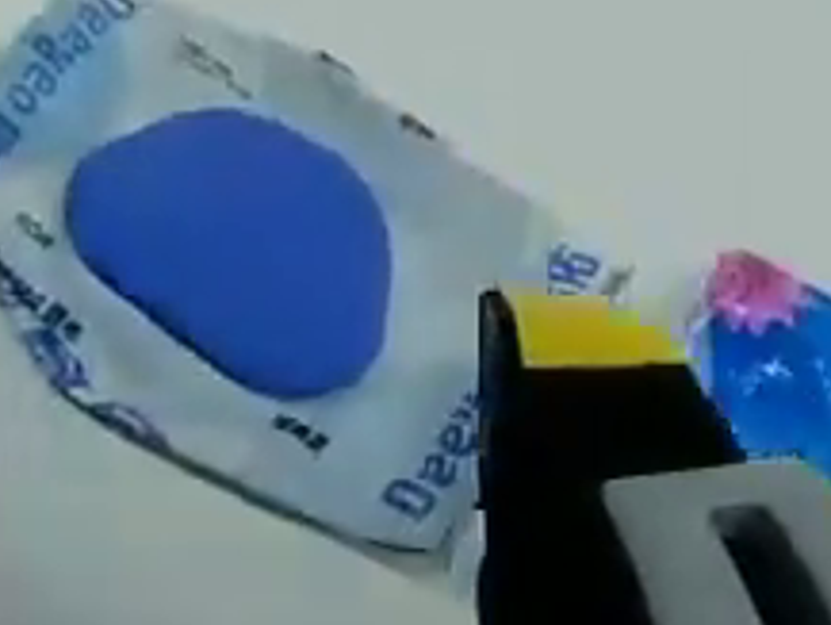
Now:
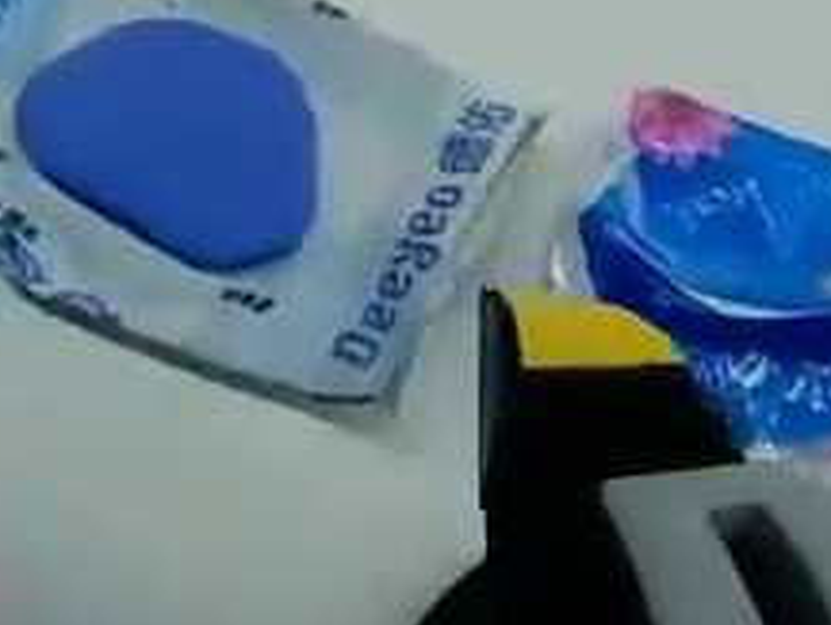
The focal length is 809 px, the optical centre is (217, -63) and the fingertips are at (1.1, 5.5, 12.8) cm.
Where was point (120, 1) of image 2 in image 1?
[188, 85]
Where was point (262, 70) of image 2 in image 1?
[334, 181]
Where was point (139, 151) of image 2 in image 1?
[196, 255]
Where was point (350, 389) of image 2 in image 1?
[402, 538]
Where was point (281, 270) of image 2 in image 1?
[339, 404]
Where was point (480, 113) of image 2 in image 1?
[564, 261]
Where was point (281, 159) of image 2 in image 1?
[347, 283]
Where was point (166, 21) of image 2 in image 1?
[237, 113]
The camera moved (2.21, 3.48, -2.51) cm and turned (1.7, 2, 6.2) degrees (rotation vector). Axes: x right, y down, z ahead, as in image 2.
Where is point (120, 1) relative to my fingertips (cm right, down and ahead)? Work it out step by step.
Match in image 1: (188, 85)
Lens distortion: small
Corrected for the turn = (188, 85) rotated by (-1.7, -2, -6.2) degrees = (177, 114)
Disparity in y = 114 − 1 = 113 px
Pixels from centre = 114 − (-63) = 177 px
Depth = (focal length × move down − pixels from centre × move ahead) / disparity = (809 × 3.48 − 177 × (-2.51)) / 113 = (2815.32 − (-444.27)) / 113 = 3259.59 / 113 = 28.8 cm
Right of the camera = (x − centre x) × depth / focal length = (120 − 217) × 28.8 / 809 = -3.5 cm
Down from the camera = (y − centre y) × depth / focal length = (1 − (-63)) × 28.8 / 809 = 2.3 cm
From the fingertips = (right, down, depth) − fingertips = (-3.5, 2.3, 28.8) − (1.1, 5.5, 12.8) = (-4.6, -3.2, 16.0) cm
Between the fingers? no
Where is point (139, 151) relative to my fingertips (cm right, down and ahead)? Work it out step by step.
Match in image 1: (196, 255)
Lens distortion: too large to triangulate
Estimated depth ≈ 24.6 cm
Right of the camera ≈ -2.4 cm
Down from the camera ≈ 6.7 cm
From the fingertips = (right, down, depth) − fingertips = (-2.4, 6.7, 24.6) − (1.1, 5.5, 12.8) = (-3.5, 1.2, 11.8) cm
Between the fingers? no
